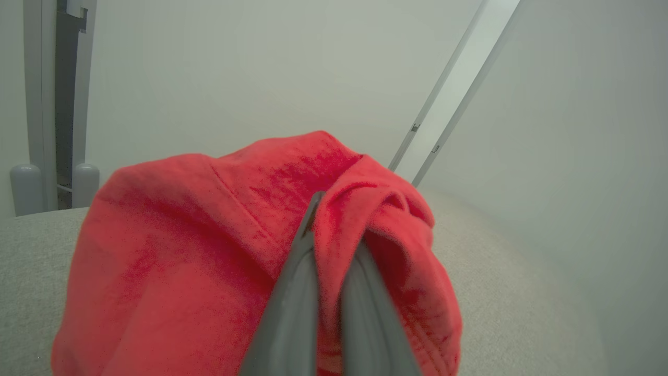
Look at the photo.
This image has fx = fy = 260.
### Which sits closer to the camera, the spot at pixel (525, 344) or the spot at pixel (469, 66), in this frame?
the spot at pixel (525, 344)

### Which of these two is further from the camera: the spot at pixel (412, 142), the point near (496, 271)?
the spot at pixel (412, 142)

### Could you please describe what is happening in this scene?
A gripper with two grey fingers is pinching a crumpled piece of fabric. Beneath it is a pale, speckled surface, with plain light-coloured walls behind. Grey fittings stand at the left, and a pale slanted strip runs up the wall at the right.

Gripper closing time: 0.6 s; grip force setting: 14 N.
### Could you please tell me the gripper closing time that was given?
The gripper closing time is 0.6 s.

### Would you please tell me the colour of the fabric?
Bright red

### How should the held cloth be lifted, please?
Keep a firm pinch on the fold and lift it slowly so that the cloth doesn't slip or snag.

